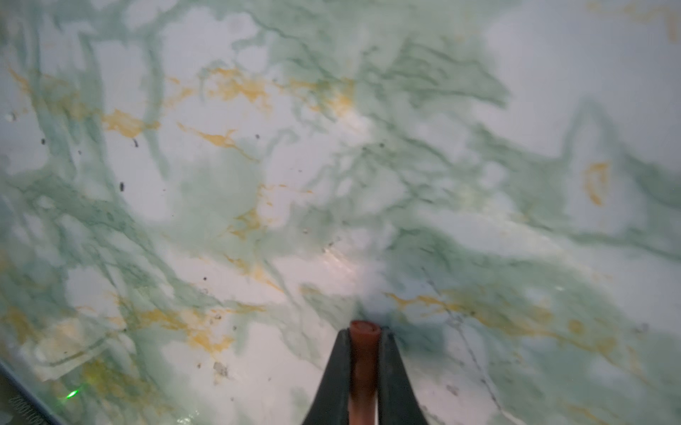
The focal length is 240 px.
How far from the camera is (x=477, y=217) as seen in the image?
0.081 metres

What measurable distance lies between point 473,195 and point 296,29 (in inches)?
3.26

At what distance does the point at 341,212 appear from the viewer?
9.3cm

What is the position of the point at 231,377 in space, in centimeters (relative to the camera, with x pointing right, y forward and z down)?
(-6.9, 12.7, 8.6)

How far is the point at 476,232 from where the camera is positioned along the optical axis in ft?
0.268

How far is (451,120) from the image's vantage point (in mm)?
77

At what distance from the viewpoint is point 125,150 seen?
0.117 metres

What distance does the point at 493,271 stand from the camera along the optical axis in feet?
0.271

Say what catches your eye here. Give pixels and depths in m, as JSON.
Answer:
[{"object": "counter", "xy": [221, 184], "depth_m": 0.106}, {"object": "brown cap", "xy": [364, 353], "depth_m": 0.084}]

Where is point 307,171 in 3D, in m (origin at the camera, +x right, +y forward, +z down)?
(-0.021, 0.094, -0.013)

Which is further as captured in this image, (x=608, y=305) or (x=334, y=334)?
(x=334, y=334)

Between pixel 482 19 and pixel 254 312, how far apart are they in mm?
140

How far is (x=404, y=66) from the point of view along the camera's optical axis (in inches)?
3.07

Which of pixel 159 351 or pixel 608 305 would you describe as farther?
pixel 159 351

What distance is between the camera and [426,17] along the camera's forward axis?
74mm

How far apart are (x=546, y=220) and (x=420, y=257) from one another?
0.041 metres

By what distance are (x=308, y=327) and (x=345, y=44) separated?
0.109m

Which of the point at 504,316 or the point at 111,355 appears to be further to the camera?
the point at 111,355
